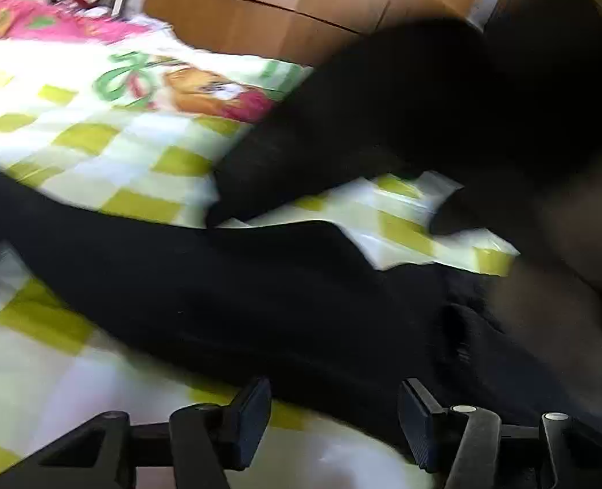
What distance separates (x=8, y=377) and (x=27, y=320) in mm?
36

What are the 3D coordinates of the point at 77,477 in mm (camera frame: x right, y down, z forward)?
(-41, 40, 61)

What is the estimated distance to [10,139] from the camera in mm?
328

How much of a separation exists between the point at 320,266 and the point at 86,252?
0.429 feet

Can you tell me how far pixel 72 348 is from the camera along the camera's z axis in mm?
171

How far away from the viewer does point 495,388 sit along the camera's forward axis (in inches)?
8.44

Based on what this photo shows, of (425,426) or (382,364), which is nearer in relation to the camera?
(425,426)

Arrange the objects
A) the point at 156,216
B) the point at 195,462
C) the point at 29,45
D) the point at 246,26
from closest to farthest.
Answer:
the point at 195,462
the point at 156,216
the point at 29,45
the point at 246,26

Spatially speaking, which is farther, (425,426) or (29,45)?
(29,45)

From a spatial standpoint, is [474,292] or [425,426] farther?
[474,292]

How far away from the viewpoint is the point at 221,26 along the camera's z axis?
78.21 inches

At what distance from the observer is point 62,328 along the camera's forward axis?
0.178m

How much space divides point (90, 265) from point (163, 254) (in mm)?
45

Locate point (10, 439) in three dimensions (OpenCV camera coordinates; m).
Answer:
(-0.113, 0.069, 0.122)

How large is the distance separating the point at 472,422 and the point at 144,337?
144 millimetres

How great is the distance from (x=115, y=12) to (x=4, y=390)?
153.3 centimetres

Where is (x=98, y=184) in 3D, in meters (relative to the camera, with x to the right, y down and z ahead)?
(-0.157, -0.049, 0.303)

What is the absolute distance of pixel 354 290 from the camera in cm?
24.2

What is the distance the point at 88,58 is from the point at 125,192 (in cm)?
33.3

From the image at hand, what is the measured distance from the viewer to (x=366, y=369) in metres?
0.206

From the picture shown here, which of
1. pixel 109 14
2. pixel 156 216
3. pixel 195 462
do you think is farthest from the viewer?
pixel 109 14

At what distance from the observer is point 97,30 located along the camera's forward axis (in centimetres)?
91.4

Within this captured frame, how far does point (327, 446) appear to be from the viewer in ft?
0.572
